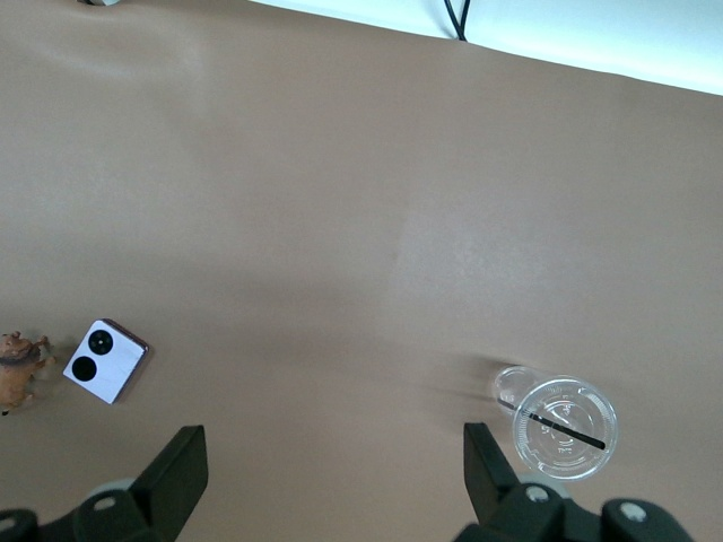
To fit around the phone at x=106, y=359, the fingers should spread 7.7 cm.
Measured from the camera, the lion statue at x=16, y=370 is 51.9 cm away.
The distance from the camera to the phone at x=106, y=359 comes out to 54.3 cm.
